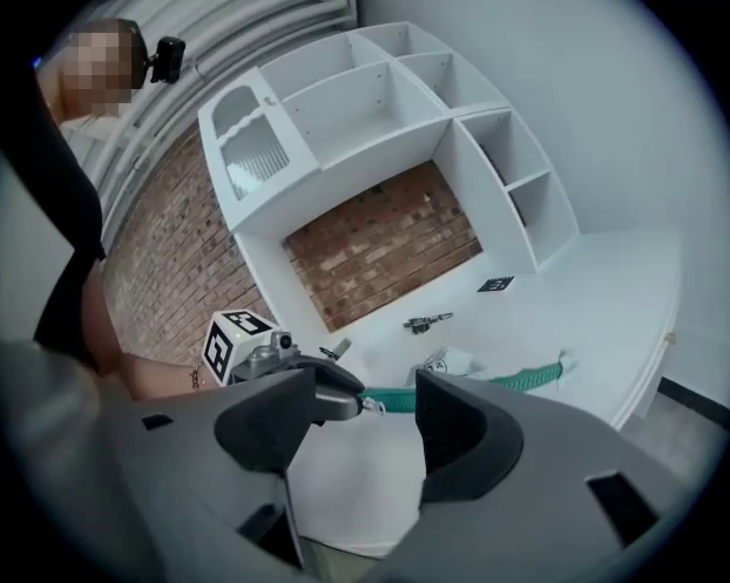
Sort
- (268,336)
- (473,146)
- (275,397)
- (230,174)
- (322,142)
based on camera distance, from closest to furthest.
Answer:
(275,397)
(268,336)
(473,146)
(230,174)
(322,142)

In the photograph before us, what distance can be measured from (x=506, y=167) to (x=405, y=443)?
92.3 centimetres

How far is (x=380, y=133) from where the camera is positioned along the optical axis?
575 millimetres

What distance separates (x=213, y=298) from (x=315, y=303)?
23.27 inches

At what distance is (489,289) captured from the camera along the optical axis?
47.4 cm

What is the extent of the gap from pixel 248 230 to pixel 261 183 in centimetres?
14.4

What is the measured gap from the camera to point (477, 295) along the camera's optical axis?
1.632 ft

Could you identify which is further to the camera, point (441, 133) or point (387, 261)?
point (387, 261)

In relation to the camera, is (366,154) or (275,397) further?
(366,154)

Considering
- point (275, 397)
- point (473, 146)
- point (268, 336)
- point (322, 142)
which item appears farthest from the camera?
point (322, 142)

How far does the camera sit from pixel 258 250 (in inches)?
19.20

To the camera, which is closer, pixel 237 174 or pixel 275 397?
pixel 275 397

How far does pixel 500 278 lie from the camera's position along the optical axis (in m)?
0.48

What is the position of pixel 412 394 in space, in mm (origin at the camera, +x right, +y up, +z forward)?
(39, -86, 133)

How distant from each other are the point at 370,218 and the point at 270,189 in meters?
0.41

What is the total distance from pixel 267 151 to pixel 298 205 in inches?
7.23

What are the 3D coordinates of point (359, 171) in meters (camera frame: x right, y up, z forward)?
(-0.016, 0.363, 0.474)

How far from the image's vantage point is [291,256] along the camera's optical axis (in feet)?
2.39

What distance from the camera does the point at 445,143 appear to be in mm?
446

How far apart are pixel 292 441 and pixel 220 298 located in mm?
1011

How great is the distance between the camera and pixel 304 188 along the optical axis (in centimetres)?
42.3

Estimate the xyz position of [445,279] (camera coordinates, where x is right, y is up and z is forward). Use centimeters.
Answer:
(30.1, 4.3, 62.9)

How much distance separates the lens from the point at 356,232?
70.7 cm
